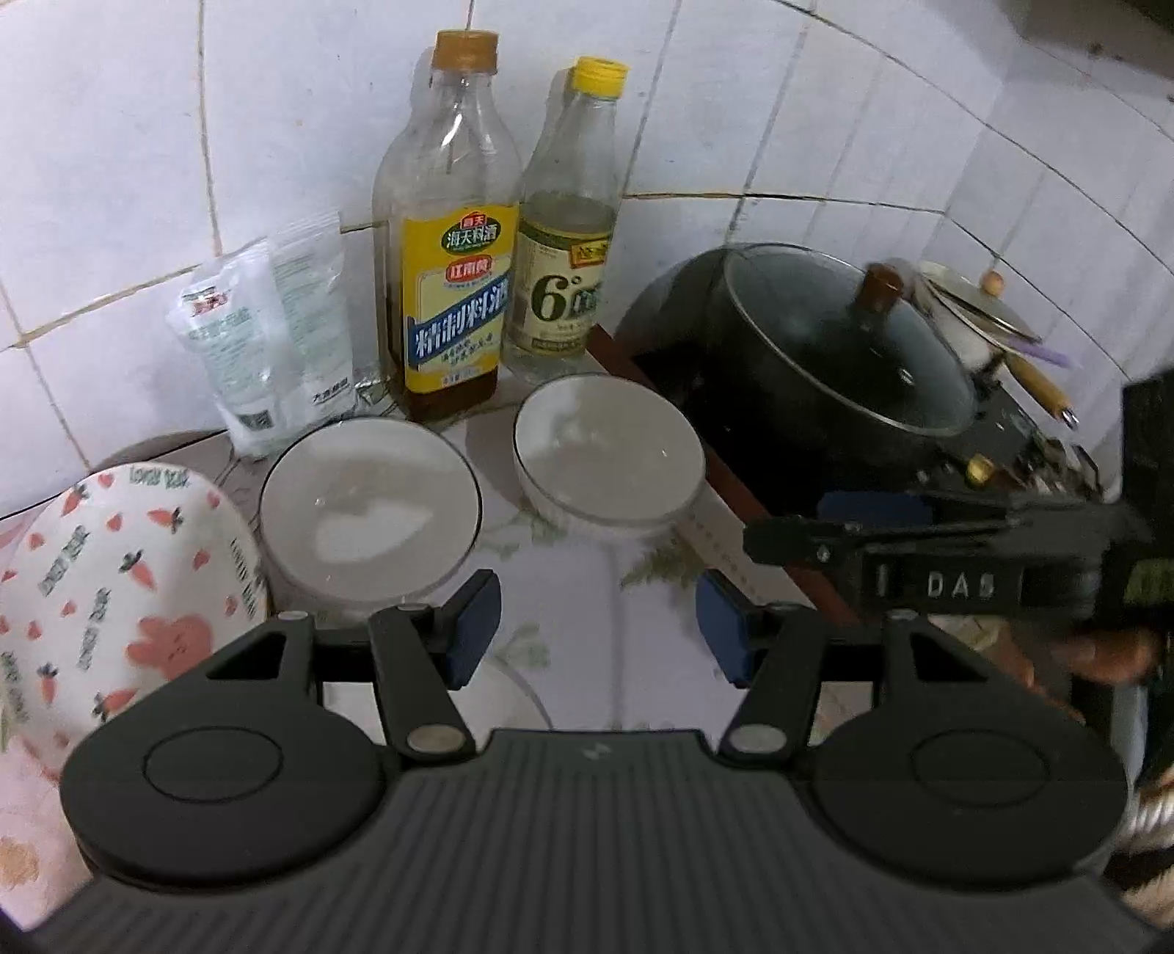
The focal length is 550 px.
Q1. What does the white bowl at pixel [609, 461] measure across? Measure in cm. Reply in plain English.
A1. For the white bowl at pixel [609, 461], the width is 11.9 centimetres.

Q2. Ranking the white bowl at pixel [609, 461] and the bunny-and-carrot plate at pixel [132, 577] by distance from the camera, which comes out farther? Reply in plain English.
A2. Of the white bowl at pixel [609, 461] and the bunny-and-carrot plate at pixel [132, 577], the more remote from the camera is the white bowl.

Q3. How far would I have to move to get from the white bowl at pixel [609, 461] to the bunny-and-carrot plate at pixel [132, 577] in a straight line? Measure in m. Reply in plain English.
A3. From the white bowl at pixel [609, 461] to the bunny-and-carrot plate at pixel [132, 577] it is 0.321 metres.

